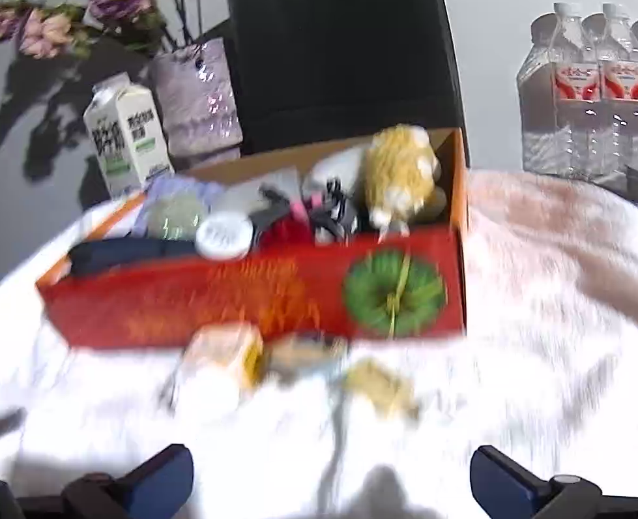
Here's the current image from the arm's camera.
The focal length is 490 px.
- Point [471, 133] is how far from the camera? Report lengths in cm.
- 58.9 centimetres
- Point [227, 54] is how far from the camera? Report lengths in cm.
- 57.1 centimetres
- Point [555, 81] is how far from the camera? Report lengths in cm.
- 48.5 centimetres
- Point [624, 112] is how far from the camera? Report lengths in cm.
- 46.5 centimetres
